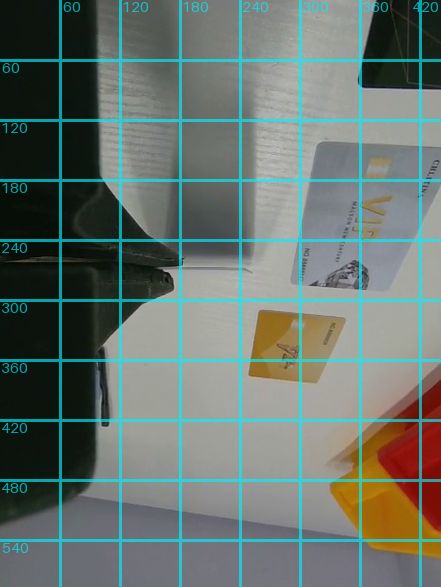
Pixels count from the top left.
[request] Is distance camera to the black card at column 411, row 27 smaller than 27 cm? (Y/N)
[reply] Y
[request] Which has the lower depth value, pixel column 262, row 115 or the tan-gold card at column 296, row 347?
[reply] pixel column 262, row 115
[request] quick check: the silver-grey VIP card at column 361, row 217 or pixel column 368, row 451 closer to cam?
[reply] silver-grey VIP card at column 361, row 217
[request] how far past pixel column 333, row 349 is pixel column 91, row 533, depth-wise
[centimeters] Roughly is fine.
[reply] 47
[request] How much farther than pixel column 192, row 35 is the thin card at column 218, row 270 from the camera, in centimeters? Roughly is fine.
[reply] 9
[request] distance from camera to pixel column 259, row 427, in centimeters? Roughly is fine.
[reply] 38
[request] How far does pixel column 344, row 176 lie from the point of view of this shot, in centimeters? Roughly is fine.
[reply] 16
